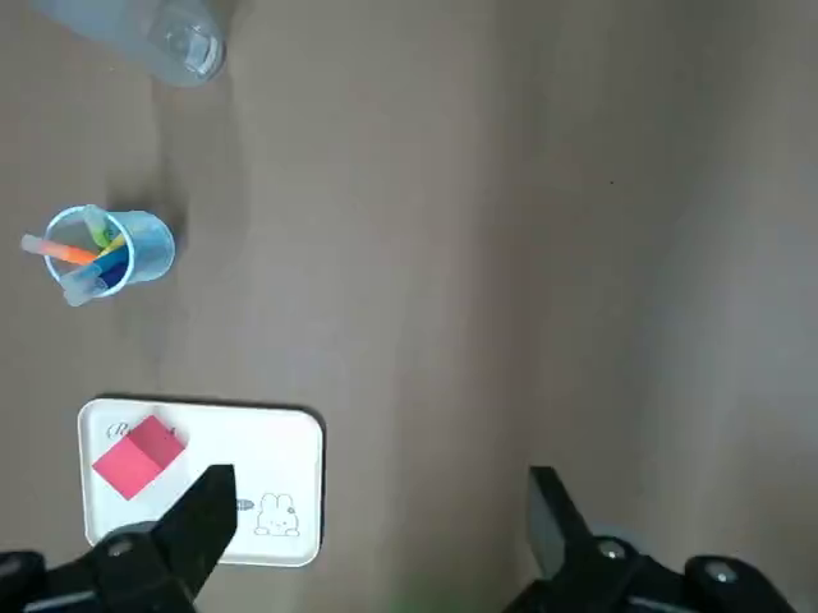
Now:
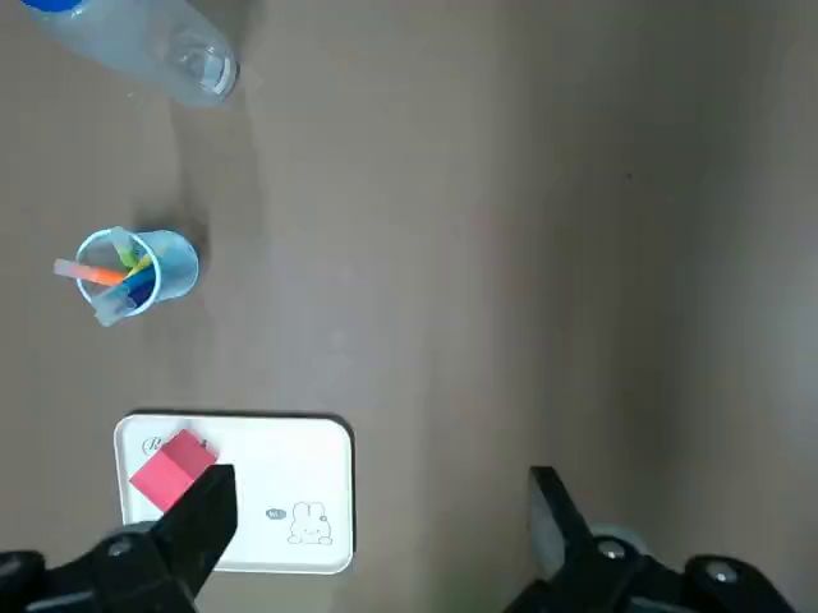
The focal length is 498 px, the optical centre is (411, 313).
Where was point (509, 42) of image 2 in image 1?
[498, 43]
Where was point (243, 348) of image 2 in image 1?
[217, 335]
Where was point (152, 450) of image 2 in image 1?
[118, 435]
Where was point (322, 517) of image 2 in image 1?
[290, 509]
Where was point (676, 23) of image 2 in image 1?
[661, 36]
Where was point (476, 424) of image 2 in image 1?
[448, 421]
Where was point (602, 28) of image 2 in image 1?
[590, 36]
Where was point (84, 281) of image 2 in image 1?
[53, 259]
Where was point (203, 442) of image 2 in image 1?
[172, 430]
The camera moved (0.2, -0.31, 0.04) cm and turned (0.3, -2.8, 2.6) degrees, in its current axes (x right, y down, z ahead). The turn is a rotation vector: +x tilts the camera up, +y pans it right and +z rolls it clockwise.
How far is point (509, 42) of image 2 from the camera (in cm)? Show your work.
In image 1: (498, 43)
Lens distortion: small
Without the rotation = (498, 43) rotated by (-0.3, 2.8, -2.6) degrees = (511, 40)
Parallax in x = 511 - 509 = 2 px, too small to triangulate
Depth ~ 53.9 cm
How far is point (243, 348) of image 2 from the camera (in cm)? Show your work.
In image 1: (217, 335)
Lens distortion: small
Without the rotation = (217, 335) rotated by (-0.3, 2.8, -2.6) degrees = (246, 345)
Parallax in x = 246 - 243 = 3 px, too small to triangulate
Depth ~ 61.3 cm
